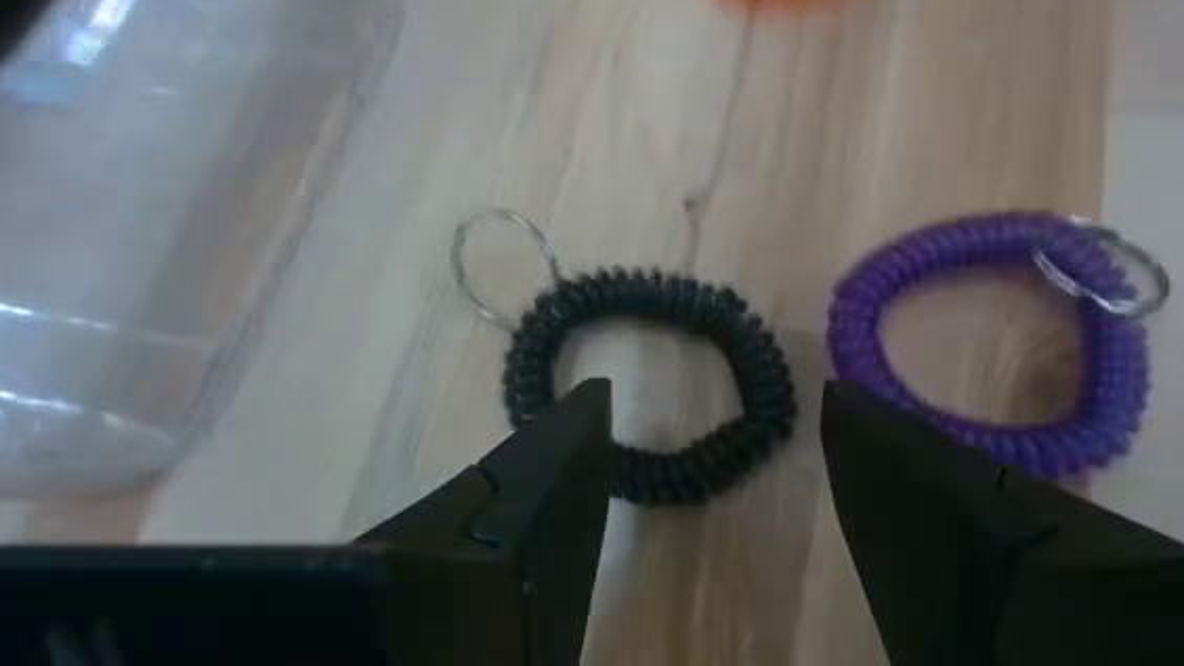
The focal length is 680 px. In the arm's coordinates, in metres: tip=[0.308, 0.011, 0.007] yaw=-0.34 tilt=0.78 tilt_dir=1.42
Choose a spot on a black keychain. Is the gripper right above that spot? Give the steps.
Black keychain: pixel (649, 383)
Going straight down, the gripper lands at: (734, 438)
Offset right in the image ≈ -0.017 m
Offset up in the image ≈ 0.013 m
Image right, in the arm's axes = (cos(yaw), sin(yaw)) = (cos(-0.34), sin(-0.34)) = (0.943, -0.333)
Image up, in the arm's axes = (-sin(yaw), cos(yaw)) = (0.333, 0.943)
Move = offset right × image right + offset up × image up = -0.017 × (0.943, -0.333) + 0.013 × (0.333, 0.943) = (-0.012, 0.018) m
Goal = tip + move = (0.308, 0.011) + (-0.012, 0.018) = (0.296, 0.029) m
Length of the move = √((-0.012)² + 0.018²) = 0.022 m
Lined up (within 0.02 m)? 0.022 ≥ 0.02, so no
